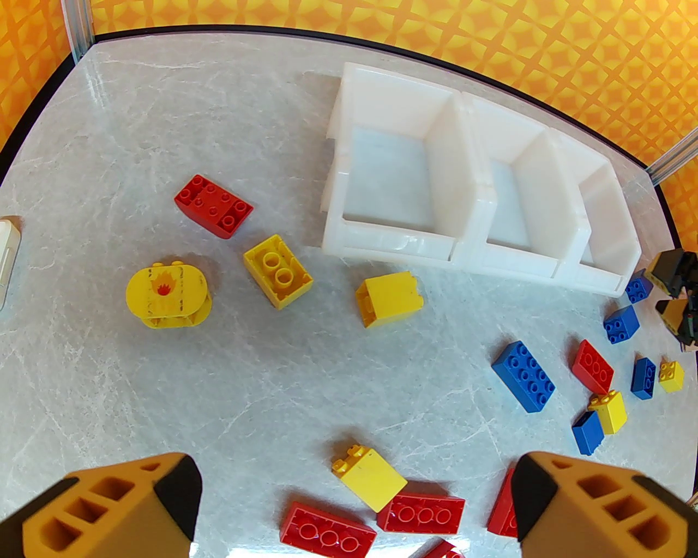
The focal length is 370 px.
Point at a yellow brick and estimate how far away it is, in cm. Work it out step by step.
Position in the image: (386, 299)
Opposite edges: (358, 306), (417, 290)
Apparent size = sqrt((417 - 358)^2 + (306 - 290)^2) = 61 px
Real size ≈ 4.8 cm
Distance from the camera = focal length * real size / apparent size = 370 * 4.8 / 61 = 29.1 cm
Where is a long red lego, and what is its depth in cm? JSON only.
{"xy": [202, 200], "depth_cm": 27.4}
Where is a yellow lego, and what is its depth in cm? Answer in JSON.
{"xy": [364, 471], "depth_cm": 22.8}
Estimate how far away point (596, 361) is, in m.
0.318
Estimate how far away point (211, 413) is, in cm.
24.6
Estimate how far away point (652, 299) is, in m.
0.415
